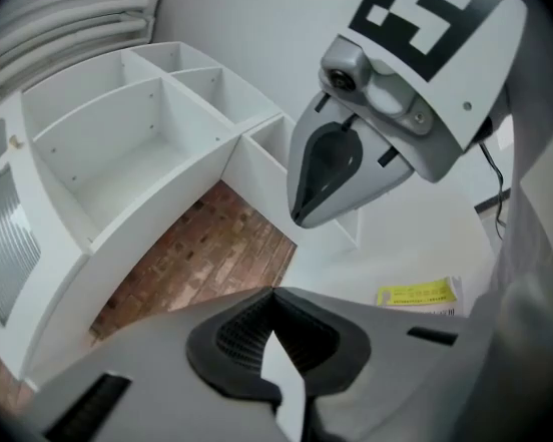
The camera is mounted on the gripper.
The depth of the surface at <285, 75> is 24.7 in.
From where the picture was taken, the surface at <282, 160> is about 27.0 in away.
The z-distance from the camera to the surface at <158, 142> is 17.7 in.
